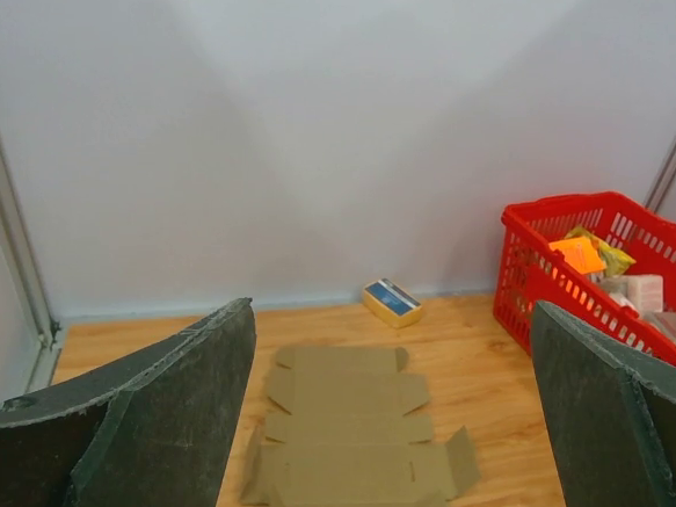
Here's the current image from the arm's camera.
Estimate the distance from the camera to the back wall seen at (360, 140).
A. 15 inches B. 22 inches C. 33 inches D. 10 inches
C
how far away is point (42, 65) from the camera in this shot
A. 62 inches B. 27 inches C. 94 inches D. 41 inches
B
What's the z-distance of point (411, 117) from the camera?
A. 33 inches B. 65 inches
A
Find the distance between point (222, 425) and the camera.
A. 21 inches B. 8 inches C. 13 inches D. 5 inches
D
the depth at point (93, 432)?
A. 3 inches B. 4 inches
A
